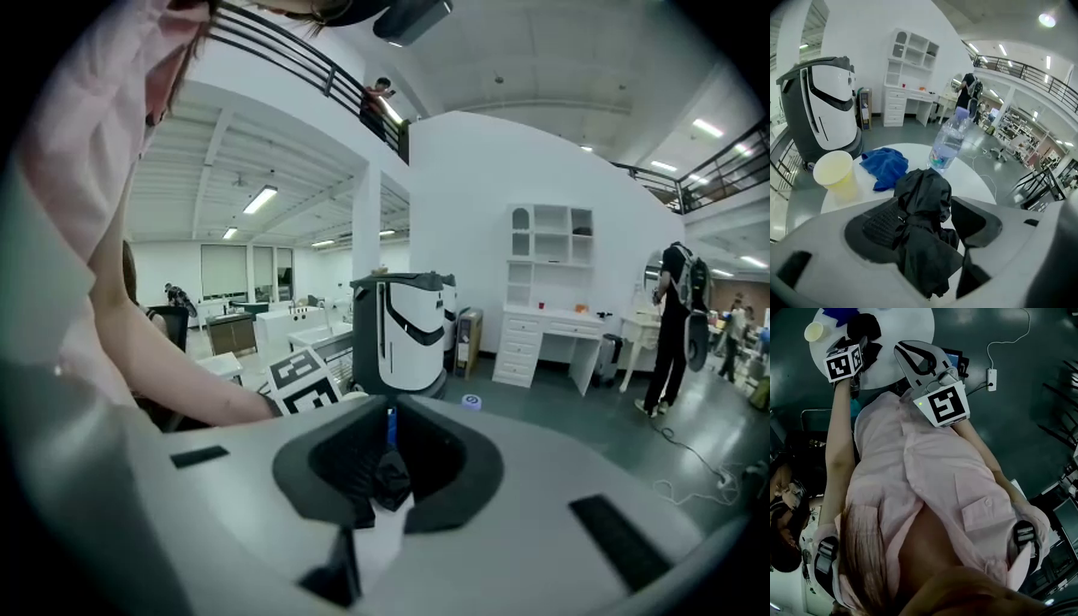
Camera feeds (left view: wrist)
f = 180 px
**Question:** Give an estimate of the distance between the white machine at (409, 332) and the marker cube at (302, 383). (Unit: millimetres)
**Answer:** 1066 mm

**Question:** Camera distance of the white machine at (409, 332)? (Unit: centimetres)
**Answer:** 121.1 cm

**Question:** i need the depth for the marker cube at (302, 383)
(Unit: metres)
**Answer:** 0.175 m

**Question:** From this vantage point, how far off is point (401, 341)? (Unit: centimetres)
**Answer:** 123.0 cm

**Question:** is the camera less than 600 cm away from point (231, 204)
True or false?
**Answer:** true

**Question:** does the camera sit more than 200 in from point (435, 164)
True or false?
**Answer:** false

